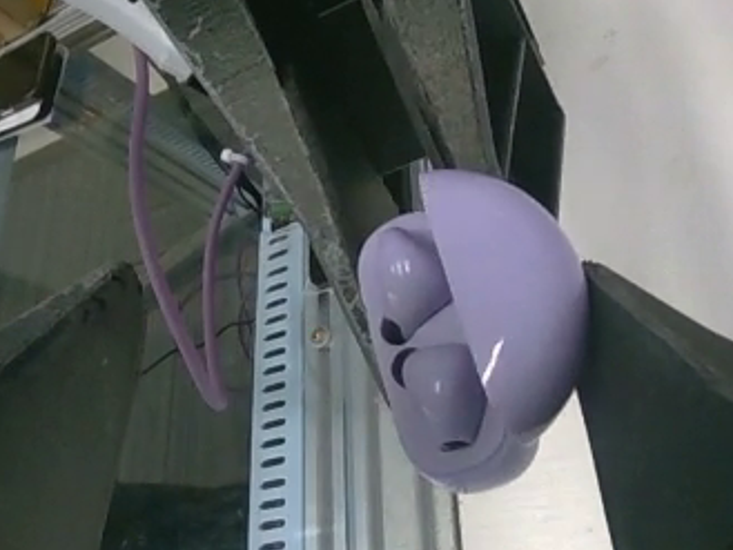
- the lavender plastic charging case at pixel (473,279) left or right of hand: Right.
